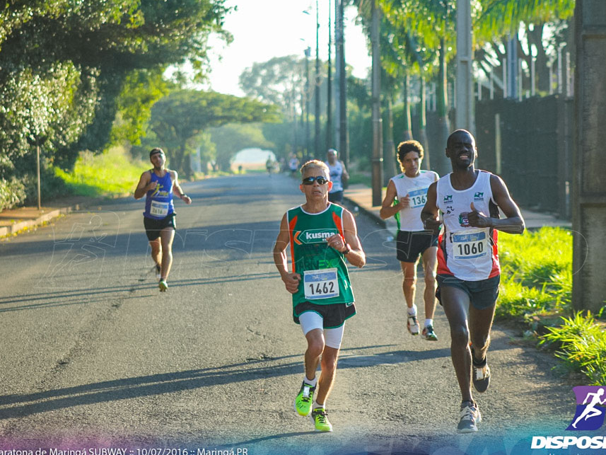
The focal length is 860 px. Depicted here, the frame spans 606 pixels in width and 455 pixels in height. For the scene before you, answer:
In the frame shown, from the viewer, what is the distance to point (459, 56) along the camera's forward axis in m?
12.9

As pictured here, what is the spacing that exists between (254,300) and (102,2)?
13.3 m

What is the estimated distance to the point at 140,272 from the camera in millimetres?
12792

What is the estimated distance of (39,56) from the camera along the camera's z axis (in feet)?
74.8

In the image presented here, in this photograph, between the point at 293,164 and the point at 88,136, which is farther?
the point at 293,164

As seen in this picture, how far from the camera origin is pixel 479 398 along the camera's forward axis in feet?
20.1

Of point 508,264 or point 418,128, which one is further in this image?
point 418,128

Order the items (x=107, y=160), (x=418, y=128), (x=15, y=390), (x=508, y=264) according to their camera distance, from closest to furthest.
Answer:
1. (x=15, y=390)
2. (x=508, y=264)
3. (x=418, y=128)
4. (x=107, y=160)

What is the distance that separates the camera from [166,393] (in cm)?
629

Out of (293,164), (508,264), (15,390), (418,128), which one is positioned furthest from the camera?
(293,164)

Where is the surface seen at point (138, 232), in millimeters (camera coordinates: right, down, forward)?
(-3602, 108, 18917)

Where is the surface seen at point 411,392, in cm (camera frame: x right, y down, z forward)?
(79, 119, 626)

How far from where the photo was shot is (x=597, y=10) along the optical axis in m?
8.33

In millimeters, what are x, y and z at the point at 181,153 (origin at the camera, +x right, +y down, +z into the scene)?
(-10250, -6258, 72875)

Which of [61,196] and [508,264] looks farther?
[61,196]

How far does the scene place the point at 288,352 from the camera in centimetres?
760

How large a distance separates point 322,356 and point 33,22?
18305 mm

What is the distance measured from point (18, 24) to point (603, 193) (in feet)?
52.0

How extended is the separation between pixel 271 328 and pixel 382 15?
2094 centimetres

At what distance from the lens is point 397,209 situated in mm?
7841

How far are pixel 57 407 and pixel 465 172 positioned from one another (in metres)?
3.17

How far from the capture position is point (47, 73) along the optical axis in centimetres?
2377

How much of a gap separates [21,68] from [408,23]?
9705 millimetres
